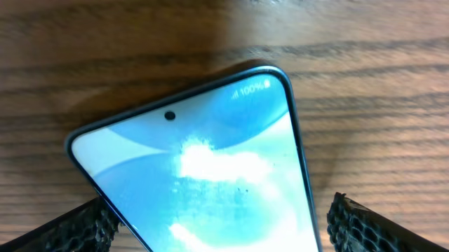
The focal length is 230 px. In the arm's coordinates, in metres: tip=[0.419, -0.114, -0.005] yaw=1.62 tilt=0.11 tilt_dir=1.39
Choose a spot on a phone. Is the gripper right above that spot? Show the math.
Phone: at (204, 176)
Going straight down, the gripper lands at: (222, 207)
Offset right in the picture: about -0.007 m
Offset up in the picture: about 0.017 m
Picture right, in the arm's axes = (cos(yaw), sin(yaw)) = (cos(1.62), sin(1.62)) = (-0.049, 0.999)
Picture up, in the arm's axes = (-sin(yaw), cos(yaw)) = (-0.999, -0.049)
Move = offset right * picture right + offset up * picture up = -0.007 * (-0.049, 0.999) + 0.017 * (-0.999, -0.049) = (-0.017, -0.008) m
New position = tip + move = (0.419, -0.114) + (-0.017, -0.008) = (0.402, -0.122) m
Distance to move = sqrt((-0.017)^2 + (-0.008)^2) = 0.019 m
Lined up (within 0.02 m)? 0.019 < 0.02, so yes
